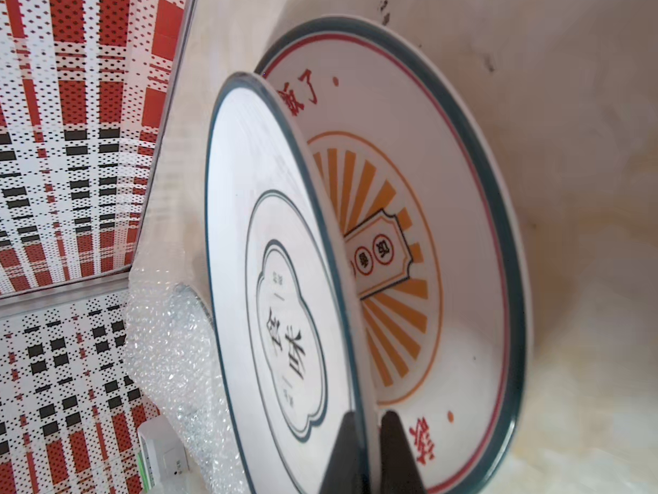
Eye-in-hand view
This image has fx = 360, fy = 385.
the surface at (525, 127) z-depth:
3.7in.
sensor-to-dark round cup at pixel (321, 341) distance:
Dark round cup not visible.
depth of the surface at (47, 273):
29.0in.
